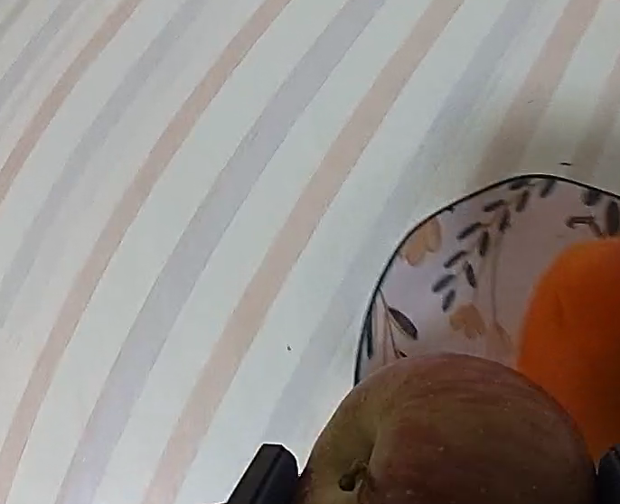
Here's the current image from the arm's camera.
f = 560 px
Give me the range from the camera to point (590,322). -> 0.15 m
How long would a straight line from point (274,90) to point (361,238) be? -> 0.09 m
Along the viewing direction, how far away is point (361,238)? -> 0.24 m
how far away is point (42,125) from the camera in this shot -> 0.27 m
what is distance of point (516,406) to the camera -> 0.09 m
